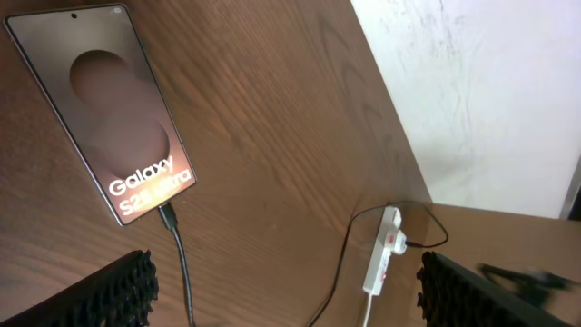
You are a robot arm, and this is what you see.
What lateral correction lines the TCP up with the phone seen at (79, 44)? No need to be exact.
left 151 millimetres

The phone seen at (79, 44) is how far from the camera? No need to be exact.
about 207 millimetres

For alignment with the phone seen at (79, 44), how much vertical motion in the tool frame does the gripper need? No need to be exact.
up 57 millimetres

